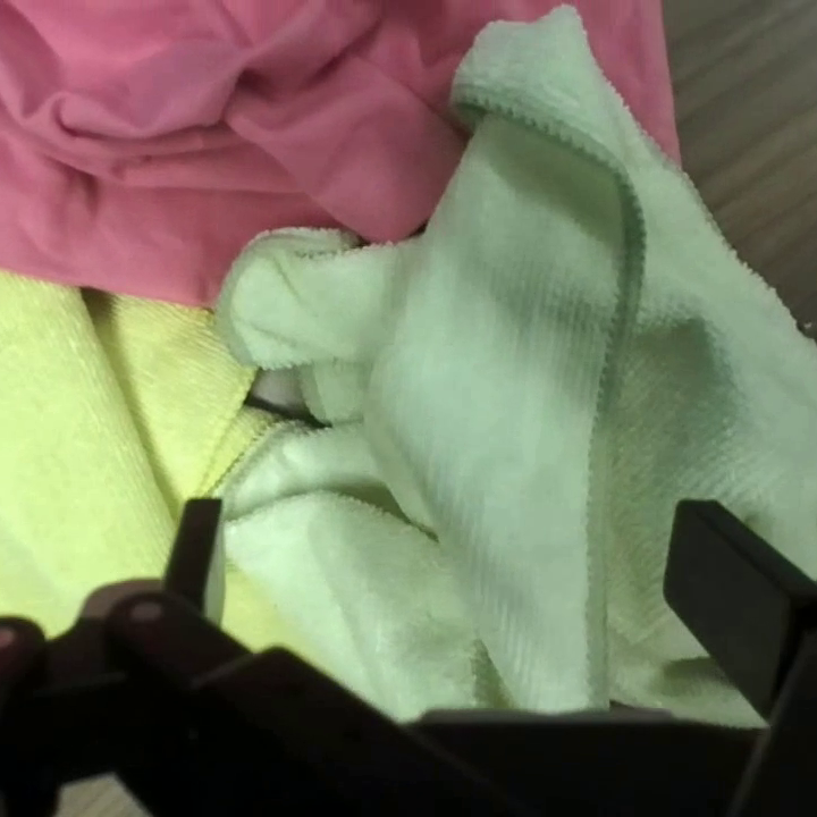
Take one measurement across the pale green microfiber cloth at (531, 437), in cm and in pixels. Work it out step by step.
Physical size ≈ 16.3 cm
Edge pixels: (286, 615), (756, 275)
Size in the image = √((756 - 286)² + (615 - 275)²) = 580 px
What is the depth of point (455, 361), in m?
0.210
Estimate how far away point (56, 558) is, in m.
0.240
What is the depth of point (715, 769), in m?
0.087
